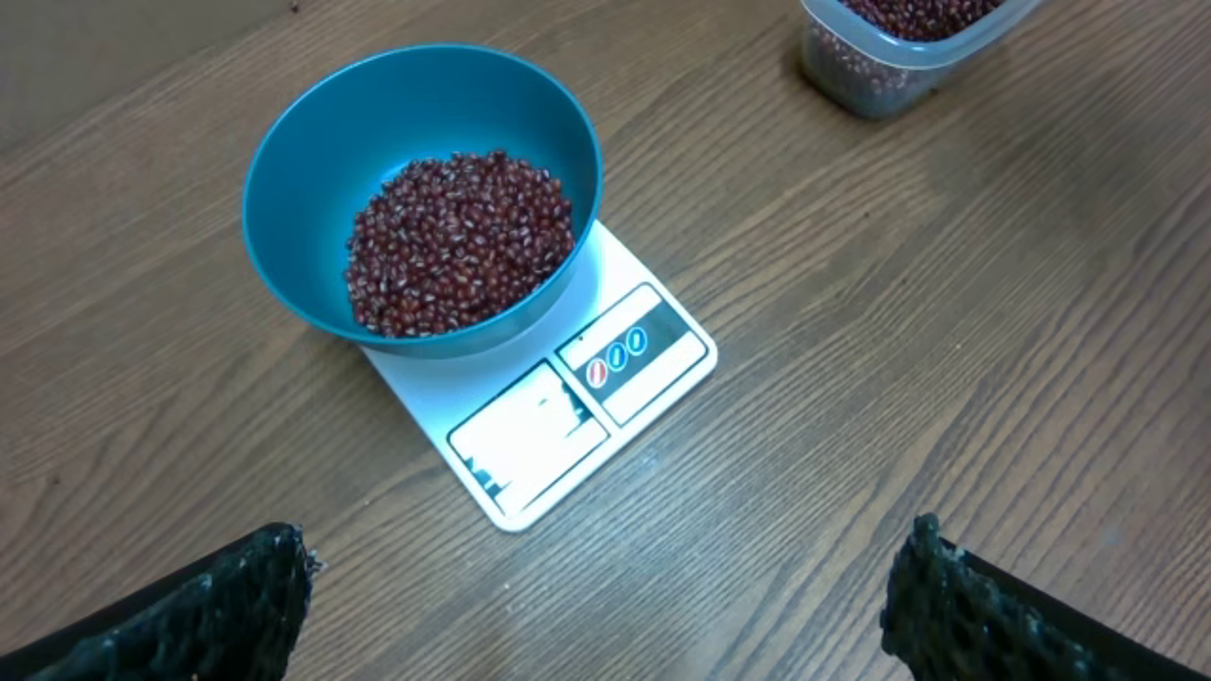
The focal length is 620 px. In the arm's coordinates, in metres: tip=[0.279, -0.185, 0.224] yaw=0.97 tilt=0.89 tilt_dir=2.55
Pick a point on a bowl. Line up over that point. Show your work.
Bowl: pixel (362, 133)
Where the gripper would land: (610, 602)
Offset right in the picture: about -0.137 m
Offset up in the picture: about 0.233 m
Picture right, in the arm's axes = (cos(yaw), sin(yaw)) = (cos(0.97), sin(0.97)) = (0.565, 0.825)
Picture up, in the arm's axes = (-sin(yaw), cos(yaw)) = (-0.825, 0.565)
Move = offset right * picture right + offset up * picture up = -0.137 * (0.565, 0.825) + 0.233 * (-0.825, 0.565) = (-0.270, 0.019) m
Target = tip + move = (0.279, -0.185) + (-0.270, 0.019) = (0.009, -0.166) m
Distance to move = sqrt((-0.270)^2 + 0.019^2) = 0.271 m
Already lined up (within 0.02 m)? 0.271 >= 0.02, so no
